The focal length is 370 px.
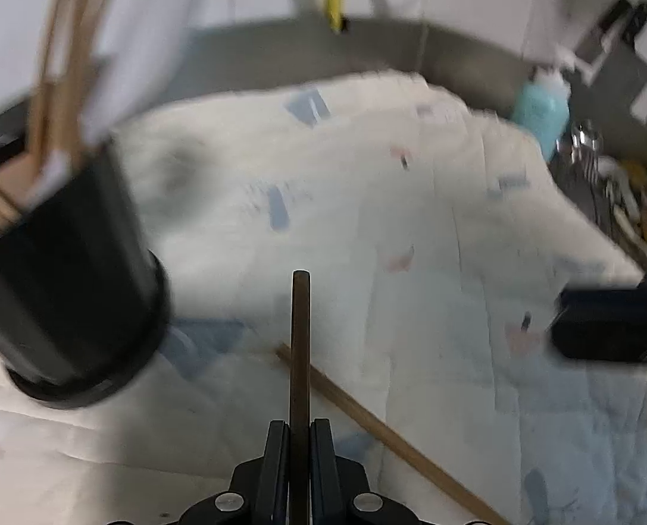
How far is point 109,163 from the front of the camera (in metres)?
0.122

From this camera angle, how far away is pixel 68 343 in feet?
0.409

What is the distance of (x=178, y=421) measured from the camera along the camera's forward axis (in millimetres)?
149

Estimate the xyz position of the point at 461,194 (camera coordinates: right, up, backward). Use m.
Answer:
(0.119, 0.063, -0.301)

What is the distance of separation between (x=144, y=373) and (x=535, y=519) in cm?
21.3

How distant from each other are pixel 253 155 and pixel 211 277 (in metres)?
0.139

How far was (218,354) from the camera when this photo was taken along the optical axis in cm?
17.6

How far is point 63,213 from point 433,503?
0.187 m

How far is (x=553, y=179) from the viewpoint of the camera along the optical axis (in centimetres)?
38.6

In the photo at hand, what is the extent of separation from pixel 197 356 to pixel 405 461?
0.375ft

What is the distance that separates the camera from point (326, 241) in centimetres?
24.0

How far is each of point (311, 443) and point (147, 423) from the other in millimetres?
94

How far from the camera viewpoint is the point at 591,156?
49.0 centimetres

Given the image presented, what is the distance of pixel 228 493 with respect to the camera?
0.072 meters

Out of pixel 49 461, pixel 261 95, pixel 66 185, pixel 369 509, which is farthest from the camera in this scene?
pixel 261 95

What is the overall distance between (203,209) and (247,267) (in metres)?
0.068

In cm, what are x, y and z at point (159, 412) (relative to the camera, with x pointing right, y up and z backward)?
(-7.8, -6.9, -15.0)

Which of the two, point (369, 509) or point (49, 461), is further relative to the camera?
point (49, 461)

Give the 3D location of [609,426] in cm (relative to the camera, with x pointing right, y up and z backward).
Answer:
(18.3, -9.0, -16.1)

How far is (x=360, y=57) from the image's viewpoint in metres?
0.406

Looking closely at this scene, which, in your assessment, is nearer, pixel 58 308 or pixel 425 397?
pixel 58 308

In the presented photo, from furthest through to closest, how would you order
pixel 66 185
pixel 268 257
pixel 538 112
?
1. pixel 538 112
2. pixel 268 257
3. pixel 66 185

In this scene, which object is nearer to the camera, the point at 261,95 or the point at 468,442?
the point at 468,442
